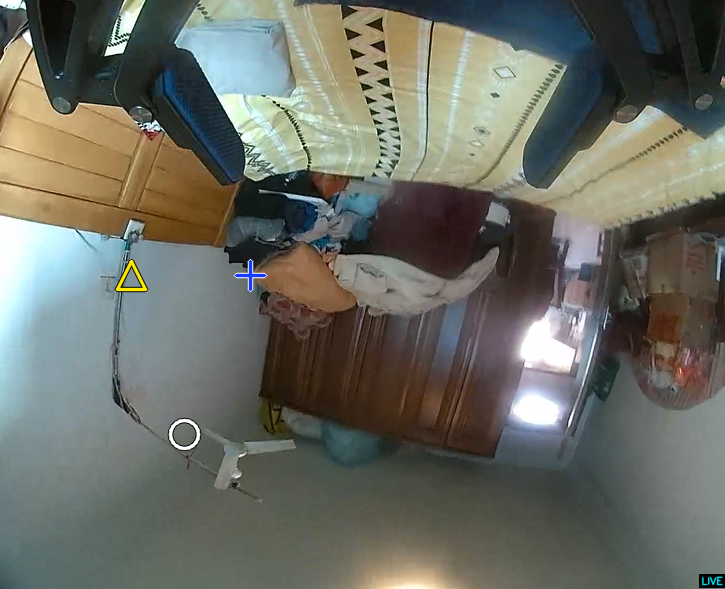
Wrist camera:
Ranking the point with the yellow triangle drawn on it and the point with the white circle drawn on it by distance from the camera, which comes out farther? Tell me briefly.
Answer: I think the point with the white circle drawn on it.
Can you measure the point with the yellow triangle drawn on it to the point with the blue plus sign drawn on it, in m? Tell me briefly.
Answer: 0.9 m
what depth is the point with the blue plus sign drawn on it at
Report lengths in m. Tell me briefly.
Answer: Approximately 2.2 m.
